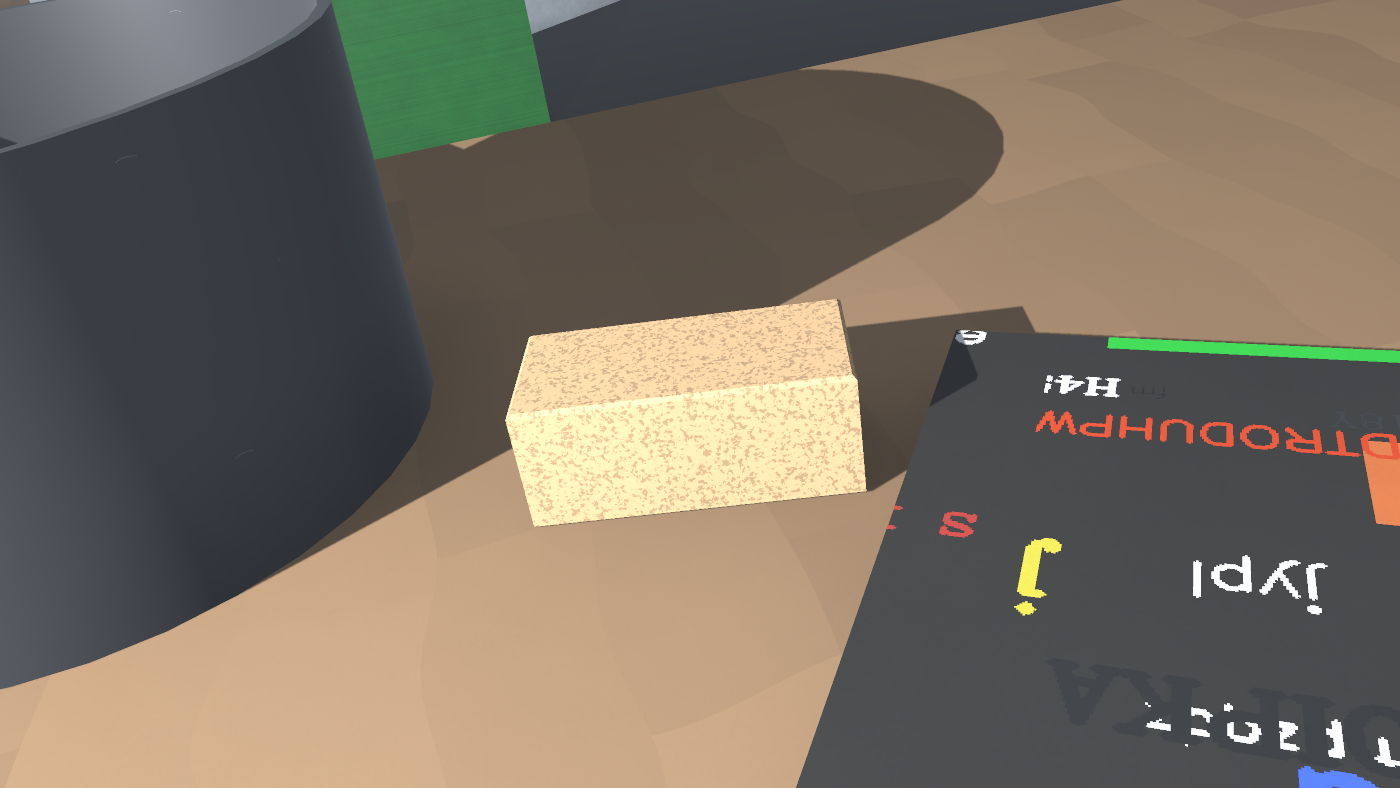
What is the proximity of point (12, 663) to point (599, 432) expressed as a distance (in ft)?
0.384

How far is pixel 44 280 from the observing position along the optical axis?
0.616 ft

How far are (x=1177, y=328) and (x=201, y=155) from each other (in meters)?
0.211

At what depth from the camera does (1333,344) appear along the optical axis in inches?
9.91

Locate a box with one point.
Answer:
[688, 414]

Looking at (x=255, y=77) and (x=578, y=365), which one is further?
(x=578, y=365)

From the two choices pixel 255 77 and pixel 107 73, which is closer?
pixel 255 77

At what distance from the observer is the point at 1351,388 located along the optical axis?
8.53 inches

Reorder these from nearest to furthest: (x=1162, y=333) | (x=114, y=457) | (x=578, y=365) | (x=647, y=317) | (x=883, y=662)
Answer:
(x=883, y=662), (x=114, y=457), (x=578, y=365), (x=1162, y=333), (x=647, y=317)

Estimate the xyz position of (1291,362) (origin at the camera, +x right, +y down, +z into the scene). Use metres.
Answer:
(0.117, -0.006, 0.227)

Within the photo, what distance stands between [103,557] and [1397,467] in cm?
23.0

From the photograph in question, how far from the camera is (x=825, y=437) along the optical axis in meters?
0.222

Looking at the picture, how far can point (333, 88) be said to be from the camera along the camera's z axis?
0.238m

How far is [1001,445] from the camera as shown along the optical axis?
0.217 meters

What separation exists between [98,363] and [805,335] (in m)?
0.130

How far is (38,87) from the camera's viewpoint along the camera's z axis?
316 millimetres

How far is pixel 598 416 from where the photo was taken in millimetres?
220

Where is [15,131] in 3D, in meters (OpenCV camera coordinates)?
(-0.190, -0.073, 0.319)
